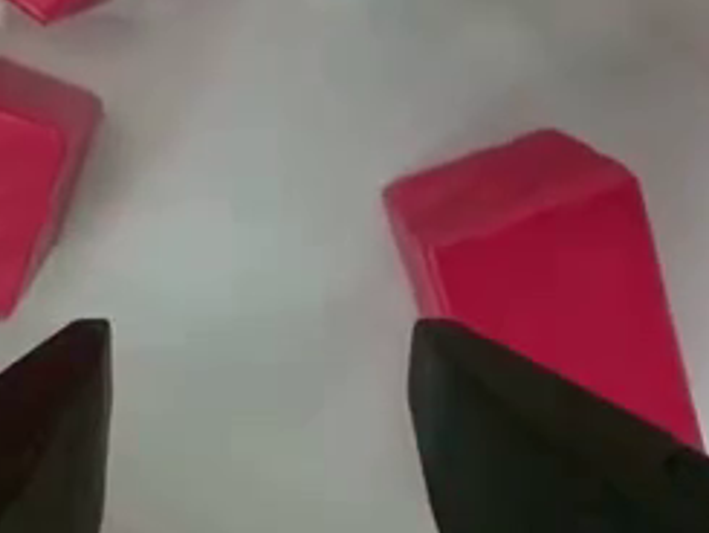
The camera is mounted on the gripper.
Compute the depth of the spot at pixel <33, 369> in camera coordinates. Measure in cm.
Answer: around 9 cm
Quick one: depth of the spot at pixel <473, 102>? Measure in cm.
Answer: around 16 cm
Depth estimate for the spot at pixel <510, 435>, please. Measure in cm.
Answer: around 8 cm
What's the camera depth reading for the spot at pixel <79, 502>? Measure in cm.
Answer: around 9 cm
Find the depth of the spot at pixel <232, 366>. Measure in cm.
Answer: around 17 cm
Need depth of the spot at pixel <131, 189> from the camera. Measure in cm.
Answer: around 15 cm
